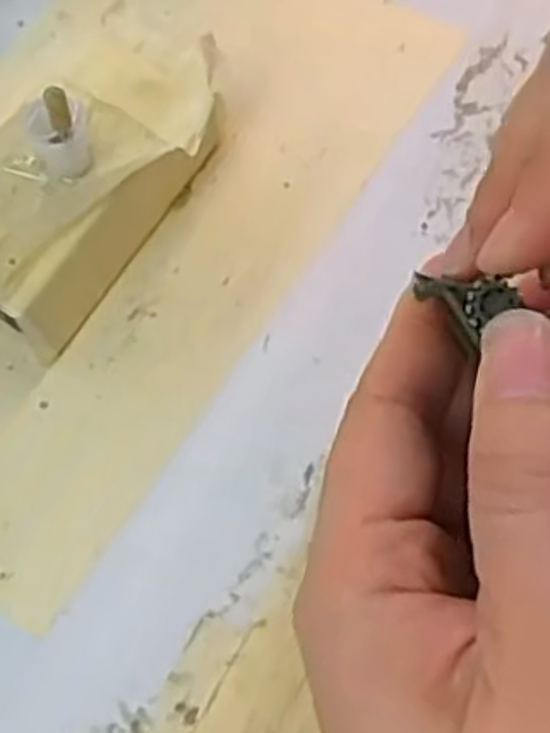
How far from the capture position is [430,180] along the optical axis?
26.5cm

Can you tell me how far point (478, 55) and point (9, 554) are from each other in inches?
7.10

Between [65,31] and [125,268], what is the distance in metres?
0.062

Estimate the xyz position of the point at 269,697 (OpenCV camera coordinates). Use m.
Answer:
(-0.001, 0.071, 0.228)

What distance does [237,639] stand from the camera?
23.1 cm

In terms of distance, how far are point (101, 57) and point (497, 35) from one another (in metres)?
0.114

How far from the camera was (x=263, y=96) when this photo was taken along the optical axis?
0.274 meters

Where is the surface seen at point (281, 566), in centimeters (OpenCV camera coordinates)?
(0.1, 4.5, 23.6)

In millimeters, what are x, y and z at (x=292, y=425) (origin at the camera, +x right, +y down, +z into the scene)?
(4, 14, 246)

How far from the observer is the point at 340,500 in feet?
0.623

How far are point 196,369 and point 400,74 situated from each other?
10.3 centimetres

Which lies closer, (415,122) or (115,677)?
(115,677)

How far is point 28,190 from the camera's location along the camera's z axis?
23.1 centimetres

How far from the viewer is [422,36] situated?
280 mm

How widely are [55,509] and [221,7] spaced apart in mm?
149

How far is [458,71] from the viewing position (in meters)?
0.275

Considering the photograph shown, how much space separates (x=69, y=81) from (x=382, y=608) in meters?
0.146

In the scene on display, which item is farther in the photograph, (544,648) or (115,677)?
(115,677)

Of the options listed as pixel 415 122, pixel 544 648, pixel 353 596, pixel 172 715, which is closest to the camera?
pixel 544 648

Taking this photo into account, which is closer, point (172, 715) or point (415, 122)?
point (172, 715)

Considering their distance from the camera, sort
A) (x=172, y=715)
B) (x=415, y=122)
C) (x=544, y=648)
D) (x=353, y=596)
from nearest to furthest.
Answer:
(x=544, y=648) < (x=353, y=596) < (x=172, y=715) < (x=415, y=122)

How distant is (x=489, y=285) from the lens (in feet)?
0.569

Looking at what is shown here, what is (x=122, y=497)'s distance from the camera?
0.240 metres
